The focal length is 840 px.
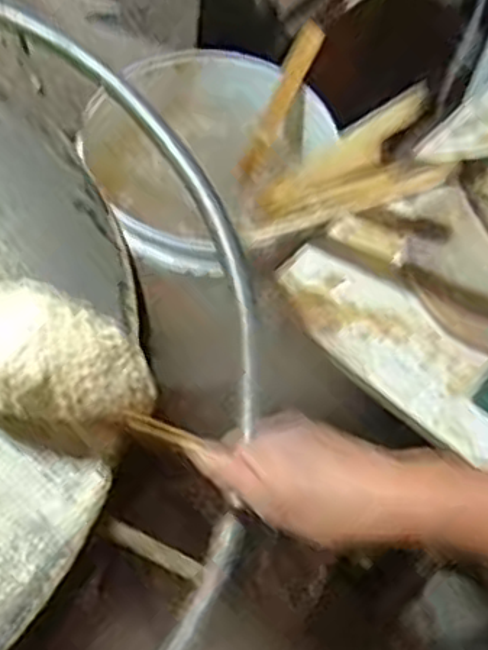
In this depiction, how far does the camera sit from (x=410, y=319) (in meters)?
0.832

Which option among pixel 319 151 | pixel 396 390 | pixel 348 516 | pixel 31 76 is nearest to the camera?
pixel 348 516

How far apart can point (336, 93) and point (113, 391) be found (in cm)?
113.4

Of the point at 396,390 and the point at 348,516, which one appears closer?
the point at 348,516

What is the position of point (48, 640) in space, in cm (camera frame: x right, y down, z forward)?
(-28.8, 46.8, 118.4)

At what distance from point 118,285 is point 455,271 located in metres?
0.397

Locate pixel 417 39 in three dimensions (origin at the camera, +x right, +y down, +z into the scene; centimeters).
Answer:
(29.3, -48.8, 156.1)

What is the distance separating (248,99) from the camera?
3.339 ft

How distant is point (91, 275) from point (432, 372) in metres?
0.350

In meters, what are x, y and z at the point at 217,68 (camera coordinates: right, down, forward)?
(-0.034, -0.296, 1.016)

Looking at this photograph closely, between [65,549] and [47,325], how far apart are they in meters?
0.140

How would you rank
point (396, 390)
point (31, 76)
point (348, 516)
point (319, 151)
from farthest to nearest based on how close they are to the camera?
point (31, 76)
point (319, 151)
point (396, 390)
point (348, 516)

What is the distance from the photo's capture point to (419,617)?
1.326m

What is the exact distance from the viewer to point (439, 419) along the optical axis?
2.540 feet

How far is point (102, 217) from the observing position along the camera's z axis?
636 mm

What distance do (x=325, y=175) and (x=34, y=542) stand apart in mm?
541

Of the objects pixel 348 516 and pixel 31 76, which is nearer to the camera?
pixel 348 516

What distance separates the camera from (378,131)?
0.875 m

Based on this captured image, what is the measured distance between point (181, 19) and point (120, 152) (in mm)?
209

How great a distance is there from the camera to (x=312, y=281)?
838mm

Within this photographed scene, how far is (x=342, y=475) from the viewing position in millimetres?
468

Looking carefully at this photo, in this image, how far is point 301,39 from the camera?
981 millimetres
